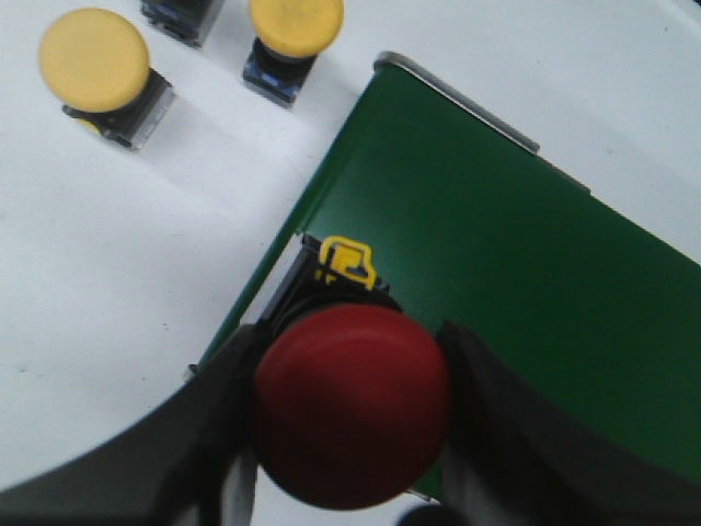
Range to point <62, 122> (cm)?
26.4
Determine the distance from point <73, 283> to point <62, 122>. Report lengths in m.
0.079
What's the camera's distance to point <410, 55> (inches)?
11.9
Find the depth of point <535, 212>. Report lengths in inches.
9.3
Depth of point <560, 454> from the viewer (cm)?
7.2
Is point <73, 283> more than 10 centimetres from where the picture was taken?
Yes
